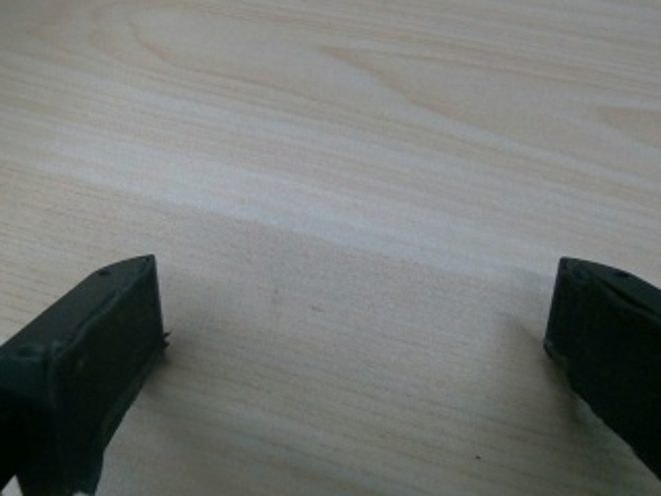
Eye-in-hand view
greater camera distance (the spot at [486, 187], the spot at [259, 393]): the spot at [486, 187]
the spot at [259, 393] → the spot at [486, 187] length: 0.10 metres
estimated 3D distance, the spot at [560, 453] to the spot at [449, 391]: 0.03 metres
